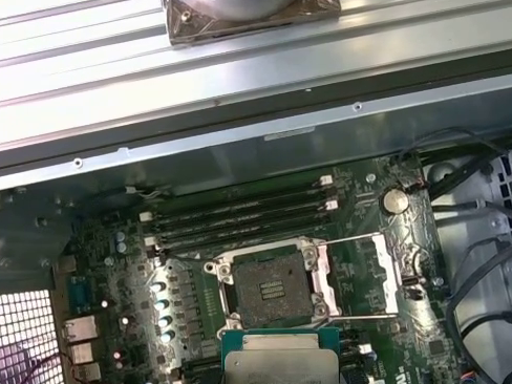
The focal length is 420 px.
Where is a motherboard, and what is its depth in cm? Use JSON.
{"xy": [323, 247], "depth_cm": 33.3}
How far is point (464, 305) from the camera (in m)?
0.350
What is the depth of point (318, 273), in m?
0.335
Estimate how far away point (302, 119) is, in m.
0.200
